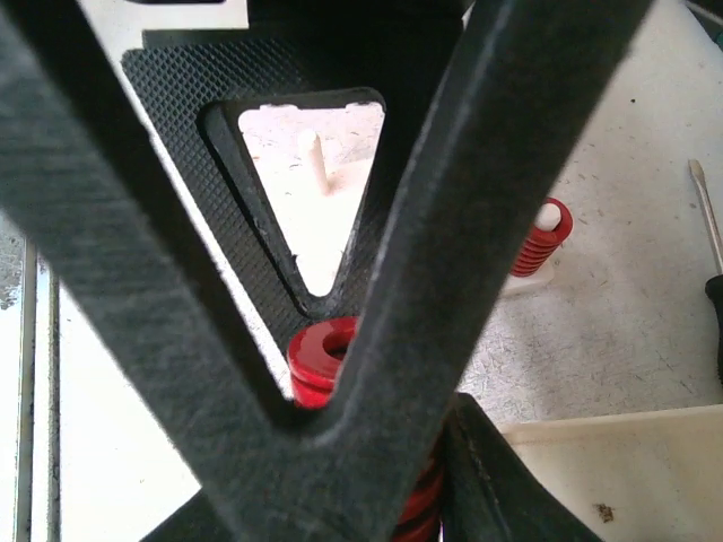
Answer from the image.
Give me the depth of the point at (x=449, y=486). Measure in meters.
0.080 m
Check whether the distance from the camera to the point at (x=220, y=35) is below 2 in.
no
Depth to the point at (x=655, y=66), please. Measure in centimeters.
36.6 cm
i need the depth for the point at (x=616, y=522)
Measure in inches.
9.4 in
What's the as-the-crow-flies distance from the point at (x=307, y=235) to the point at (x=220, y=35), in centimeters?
22.4 cm
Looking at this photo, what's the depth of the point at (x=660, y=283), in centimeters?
29.2 cm
